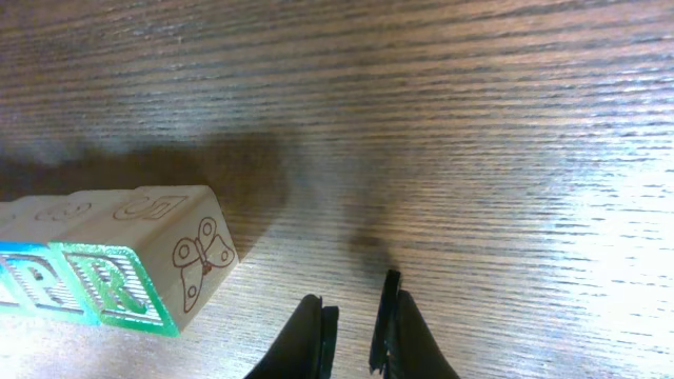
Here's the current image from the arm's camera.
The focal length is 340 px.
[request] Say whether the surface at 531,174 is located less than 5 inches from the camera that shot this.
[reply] Yes
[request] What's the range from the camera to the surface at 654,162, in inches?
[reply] 2.5
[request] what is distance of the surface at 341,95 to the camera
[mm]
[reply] 76
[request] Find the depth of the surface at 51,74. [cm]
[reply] 9.8
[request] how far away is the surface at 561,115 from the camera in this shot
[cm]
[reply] 6.6
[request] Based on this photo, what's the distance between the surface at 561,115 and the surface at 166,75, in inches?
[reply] 3.6
